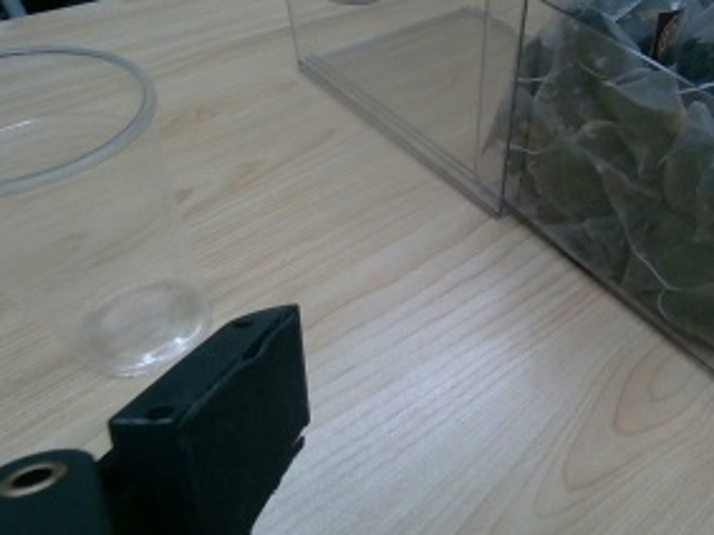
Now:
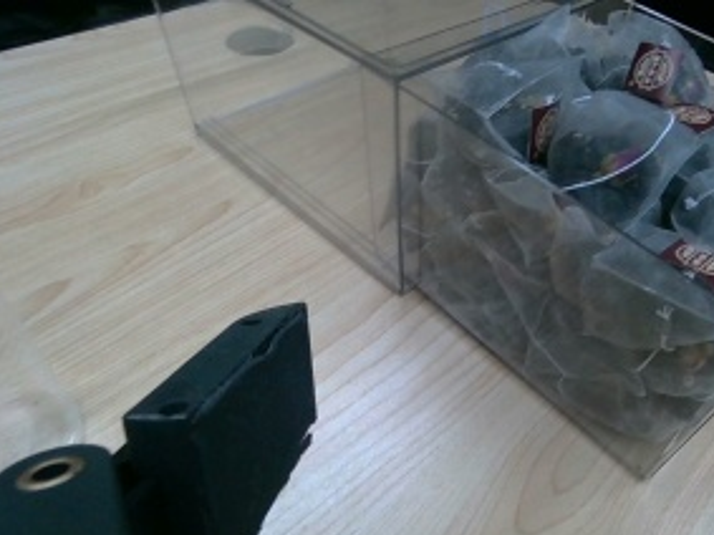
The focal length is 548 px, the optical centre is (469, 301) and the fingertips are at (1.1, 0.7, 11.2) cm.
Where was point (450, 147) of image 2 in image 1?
[567, 60]
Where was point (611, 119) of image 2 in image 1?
out of view
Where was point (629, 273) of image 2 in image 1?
out of view
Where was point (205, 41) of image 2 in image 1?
out of view
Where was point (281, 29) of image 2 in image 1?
out of view
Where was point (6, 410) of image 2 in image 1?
[145, 292]
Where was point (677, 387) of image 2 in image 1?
out of view
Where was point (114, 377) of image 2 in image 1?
[236, 272]
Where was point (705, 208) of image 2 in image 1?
out of view
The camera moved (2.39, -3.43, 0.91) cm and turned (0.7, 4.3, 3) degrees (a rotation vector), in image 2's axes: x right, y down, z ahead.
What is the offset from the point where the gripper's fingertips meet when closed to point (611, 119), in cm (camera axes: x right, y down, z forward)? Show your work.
In image 1: out of view, so can't triangulate
Estimated depth ~ 17.7 cm
Right of the camera = (x - centre x) * depth / focal length = (611 - 469) * 17.7 / 548 = 4.6 cm
Down from the camera = (y - centre y) * depth / focal length = (119 - 301) * 17.7 / 548 = -5.9 cm
From the fingertips = (right, down, depth) - fingertips = (4.6, -5.9, 17.7) - (1.1, 0.7, 11.2) = (3.5, -6.6, 6.5) cm
Would closing now pinch that exact spot? no
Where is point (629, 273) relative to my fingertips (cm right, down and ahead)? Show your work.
In image 1: out of view, so can't triangulate
Estimated depth ~ 16.2 cm
Right of the camera = (x - centre x) * depth / focal length = (629 - 469) * 16.2 / 548 = 4.7 cm
Down from the camera = (y - centre y) * depth / focal length = (273 - 301) * 16.2 / 548 = -0.8 cm
From the fingertips = (right, down, depth) - fingertips = (4.7, -0.8, 16.2) - (1.1, 0.7, 11.2) = (3.6, -1.5, 5.0) cm
Would closing now pinch that exact spot? no
